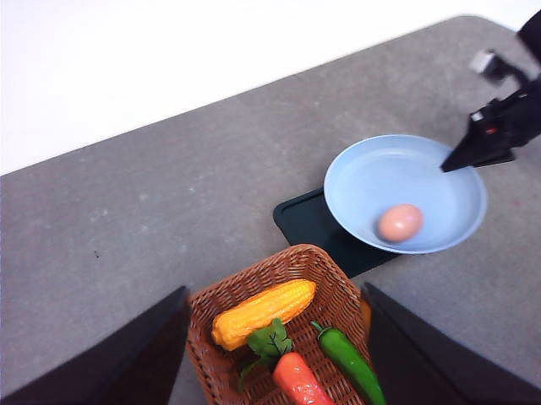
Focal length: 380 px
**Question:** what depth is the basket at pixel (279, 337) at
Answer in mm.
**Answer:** approx. 435 mm

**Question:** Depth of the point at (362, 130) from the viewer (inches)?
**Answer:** approx. 29.7 in

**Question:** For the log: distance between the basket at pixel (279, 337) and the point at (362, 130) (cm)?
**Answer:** approx. 46.4 cm

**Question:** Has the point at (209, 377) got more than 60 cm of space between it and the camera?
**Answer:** no

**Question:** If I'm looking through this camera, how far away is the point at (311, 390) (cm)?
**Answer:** approx. 39.4 cm

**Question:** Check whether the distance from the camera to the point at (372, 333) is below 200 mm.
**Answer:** yes

